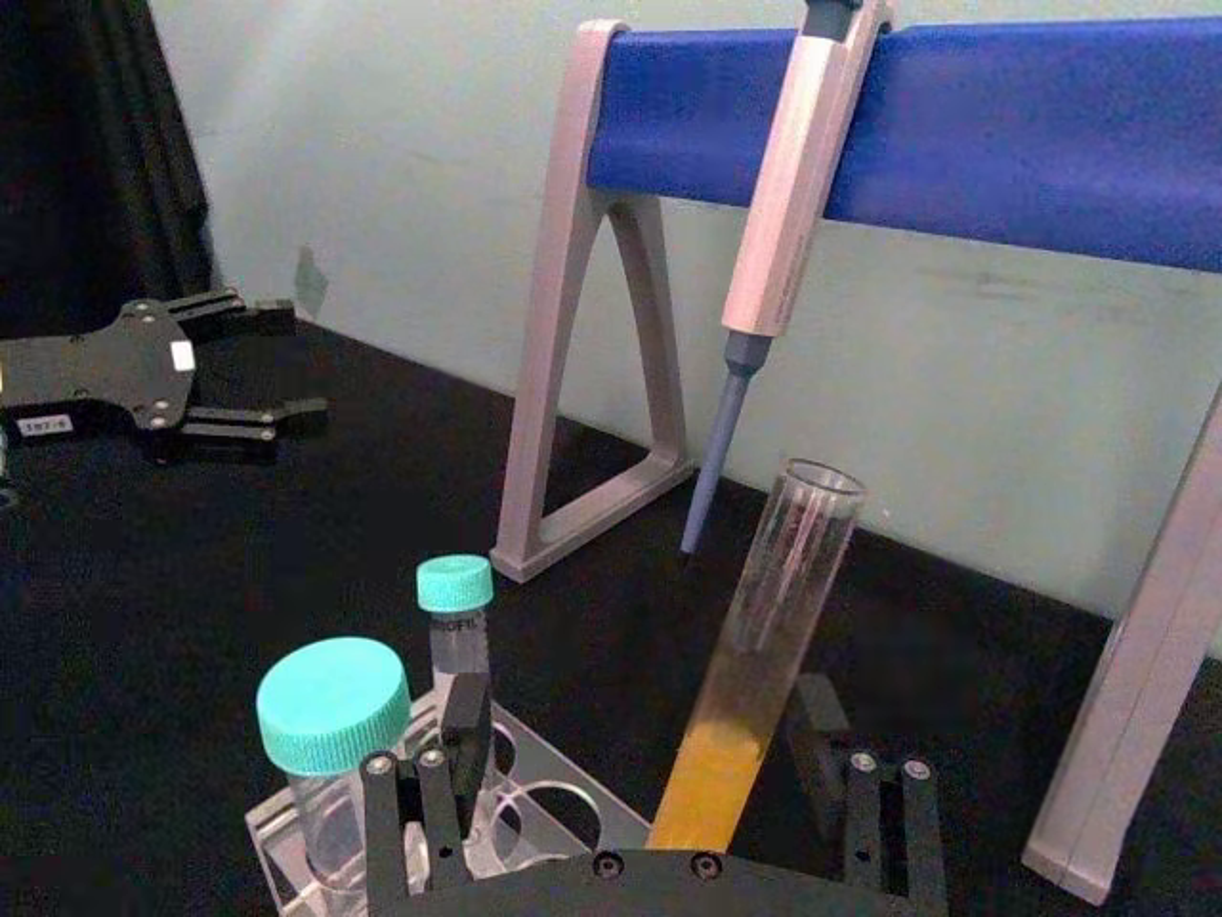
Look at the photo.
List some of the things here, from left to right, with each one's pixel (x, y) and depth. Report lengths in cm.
black curtain: [104, 199], 83.1 cm
small vial with teal cap: [327, 705], 16.8 cm
small vial with teal cap: [455, 593], 20.8 cm

